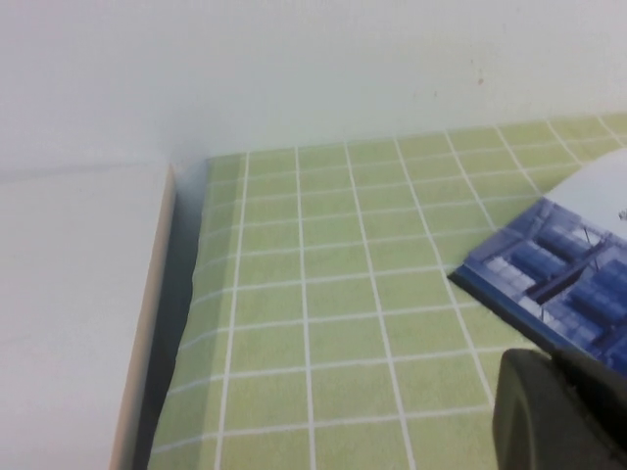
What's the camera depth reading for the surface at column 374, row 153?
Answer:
0.638 meters, roughly.
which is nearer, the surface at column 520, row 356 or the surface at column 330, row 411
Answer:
The surface at column 520, row 356 is closer to the camera.
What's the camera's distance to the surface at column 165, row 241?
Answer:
Approximately 0.562 meters.
